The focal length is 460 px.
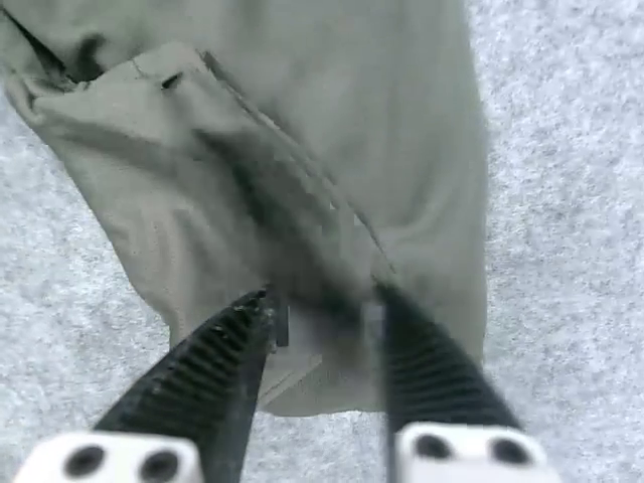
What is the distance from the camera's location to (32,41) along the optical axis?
0.431 ft

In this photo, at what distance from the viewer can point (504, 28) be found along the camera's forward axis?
0.473 feet

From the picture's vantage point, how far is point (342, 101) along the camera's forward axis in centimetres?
14.7

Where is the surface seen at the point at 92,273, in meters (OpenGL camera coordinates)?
(-0.085, -0.014, -0.175)

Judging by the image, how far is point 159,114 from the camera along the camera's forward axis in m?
0.132

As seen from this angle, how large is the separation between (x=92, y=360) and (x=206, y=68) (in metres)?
0.133

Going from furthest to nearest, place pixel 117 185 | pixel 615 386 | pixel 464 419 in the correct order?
pixel 615 386 > pixel 117 185 > pixel 464 419

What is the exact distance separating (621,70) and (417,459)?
5.76 inches

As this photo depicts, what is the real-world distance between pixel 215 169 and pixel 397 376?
0.081m

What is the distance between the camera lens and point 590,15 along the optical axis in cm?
14.4

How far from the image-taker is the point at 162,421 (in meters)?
0.083

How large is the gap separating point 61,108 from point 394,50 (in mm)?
99

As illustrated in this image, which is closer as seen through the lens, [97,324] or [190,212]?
[190,212]

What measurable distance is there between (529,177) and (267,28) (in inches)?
4.10

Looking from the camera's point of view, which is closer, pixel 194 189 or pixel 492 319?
pixel 194 189

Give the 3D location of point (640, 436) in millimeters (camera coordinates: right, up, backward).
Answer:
(161, -100, -225)

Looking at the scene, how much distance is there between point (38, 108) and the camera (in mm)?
128

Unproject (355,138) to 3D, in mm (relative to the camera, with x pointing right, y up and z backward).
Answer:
(13, 31, -147)

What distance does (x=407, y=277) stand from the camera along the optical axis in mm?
158

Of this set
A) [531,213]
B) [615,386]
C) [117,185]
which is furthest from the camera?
[615,386]

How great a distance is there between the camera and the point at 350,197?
15.2cm

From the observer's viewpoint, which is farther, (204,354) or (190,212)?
(190,212)
